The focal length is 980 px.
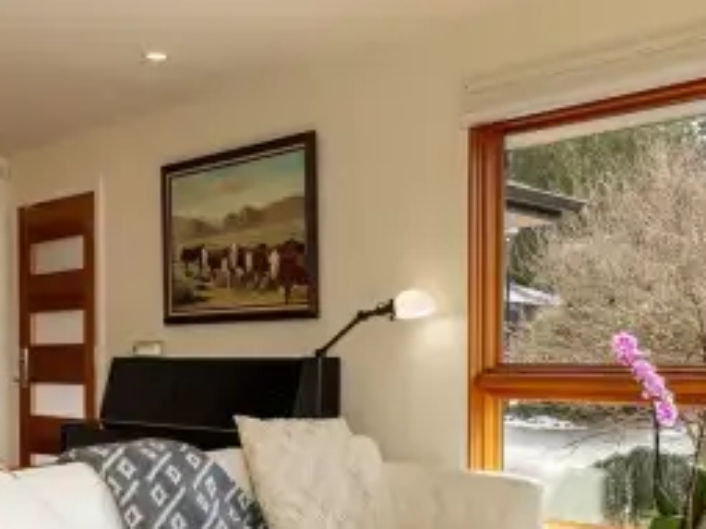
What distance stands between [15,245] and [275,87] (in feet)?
8.68

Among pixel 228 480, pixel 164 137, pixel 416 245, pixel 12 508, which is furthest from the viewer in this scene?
pixel 164 137

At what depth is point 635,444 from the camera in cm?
359

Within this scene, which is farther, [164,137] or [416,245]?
[164,137]

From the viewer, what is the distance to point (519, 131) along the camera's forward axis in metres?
3.96

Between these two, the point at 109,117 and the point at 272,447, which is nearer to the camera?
the point at 272,447

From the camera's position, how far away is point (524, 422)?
3.87 metres

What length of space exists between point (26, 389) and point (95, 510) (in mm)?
3819

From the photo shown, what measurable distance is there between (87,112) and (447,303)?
2520 mm

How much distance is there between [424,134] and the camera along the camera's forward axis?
13.6 ft

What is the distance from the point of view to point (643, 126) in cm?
369

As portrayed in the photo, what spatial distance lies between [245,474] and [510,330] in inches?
48.9

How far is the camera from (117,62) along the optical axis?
4540 mm

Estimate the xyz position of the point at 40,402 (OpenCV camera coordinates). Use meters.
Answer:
(-2.00, 0.89, 6.16)

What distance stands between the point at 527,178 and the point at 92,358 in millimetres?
2982

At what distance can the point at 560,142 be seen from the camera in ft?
12.8

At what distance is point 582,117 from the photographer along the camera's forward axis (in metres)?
3.77

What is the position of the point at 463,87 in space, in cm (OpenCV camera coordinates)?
(43, -69, 400)

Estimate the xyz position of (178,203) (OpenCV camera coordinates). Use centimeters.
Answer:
(-93, -31, 522)

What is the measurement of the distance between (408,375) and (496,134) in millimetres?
1044

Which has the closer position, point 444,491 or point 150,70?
point 444,491

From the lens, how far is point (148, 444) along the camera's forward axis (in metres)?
3.00

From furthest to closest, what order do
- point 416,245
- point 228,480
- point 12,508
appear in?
point 416,245 > point 228,480 > point 12,508
